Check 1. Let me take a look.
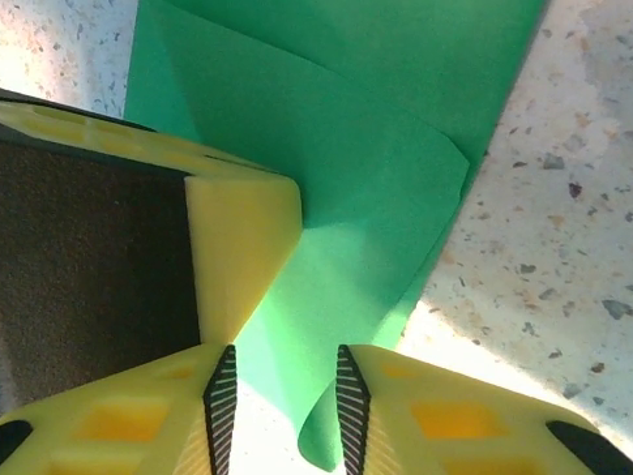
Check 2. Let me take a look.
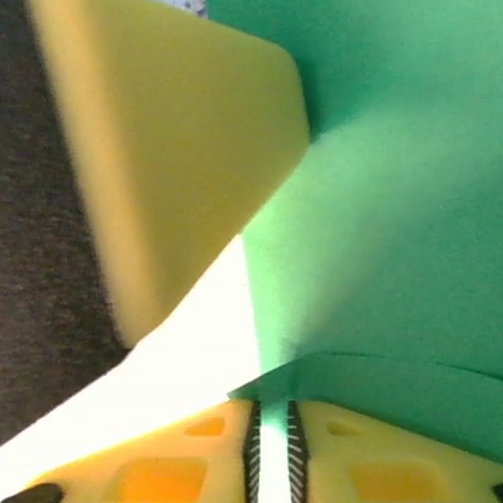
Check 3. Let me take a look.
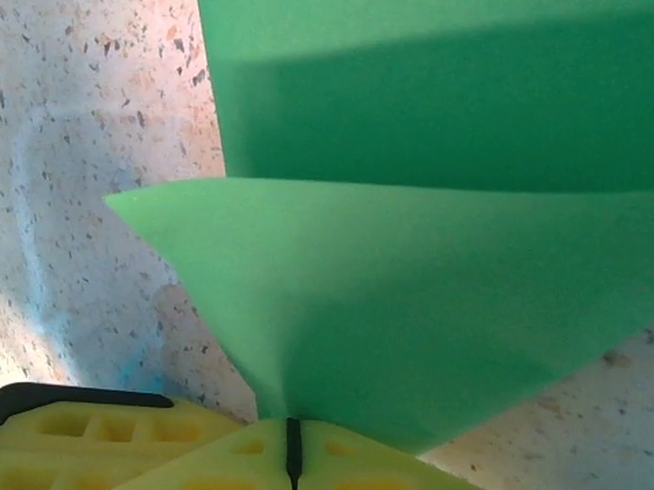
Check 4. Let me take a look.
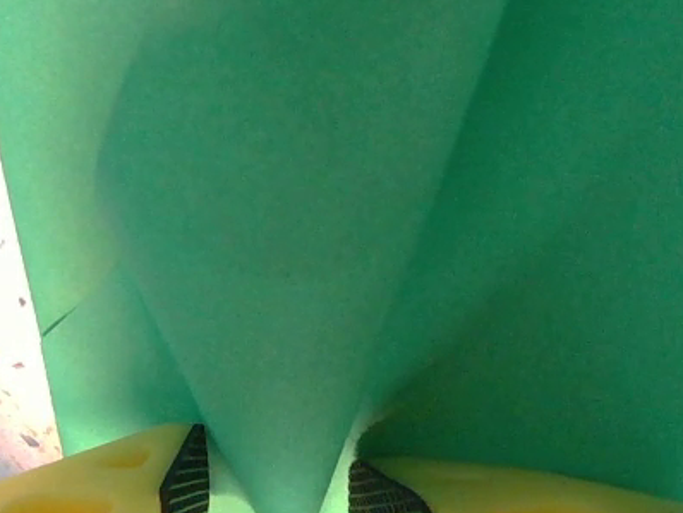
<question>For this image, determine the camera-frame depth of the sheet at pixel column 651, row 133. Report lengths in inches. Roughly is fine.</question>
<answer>2 in</answer>
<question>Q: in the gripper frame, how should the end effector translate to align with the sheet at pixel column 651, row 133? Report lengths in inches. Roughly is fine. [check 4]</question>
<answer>right 1 in; up 2 in</answer>
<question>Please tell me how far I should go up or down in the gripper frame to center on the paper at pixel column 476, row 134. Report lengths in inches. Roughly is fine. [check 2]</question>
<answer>up 2 in</answer>
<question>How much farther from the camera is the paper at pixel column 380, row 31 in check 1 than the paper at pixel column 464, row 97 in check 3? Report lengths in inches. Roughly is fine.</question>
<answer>1 in</answer>
